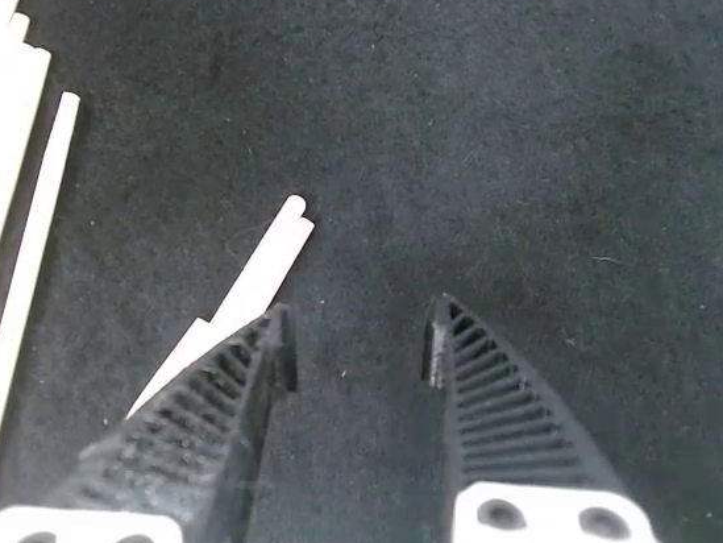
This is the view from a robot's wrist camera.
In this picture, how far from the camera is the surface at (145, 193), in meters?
Roughly 0.169 m from the viewpoint.

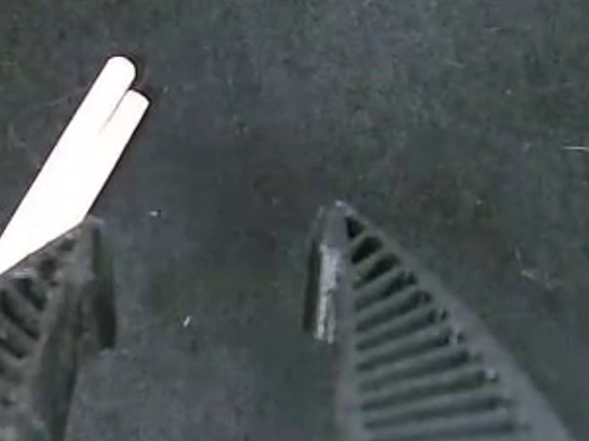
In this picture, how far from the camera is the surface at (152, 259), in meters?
Roughly 0.162 m from the viewpoint.

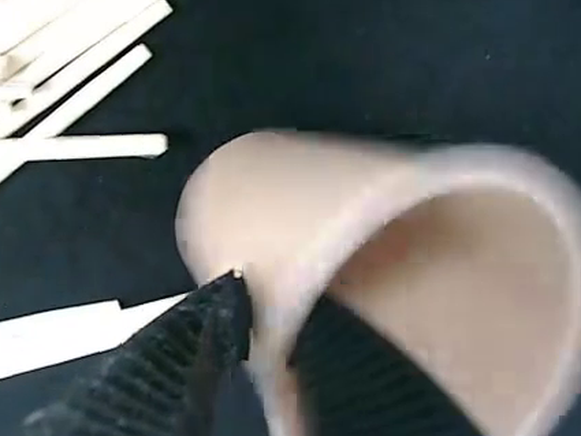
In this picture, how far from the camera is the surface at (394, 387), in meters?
Roughly 0.102 m from the viewpoint.

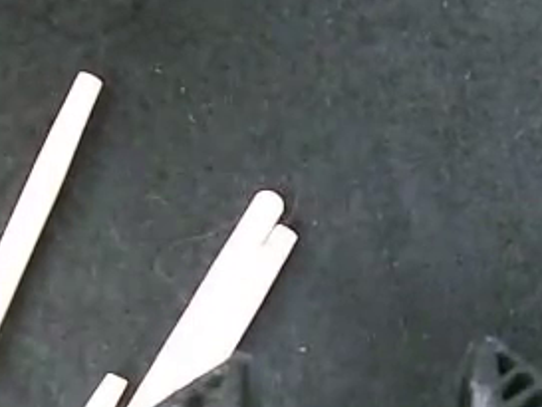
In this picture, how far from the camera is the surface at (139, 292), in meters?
Roughly 0.167 m from the viewpoint.

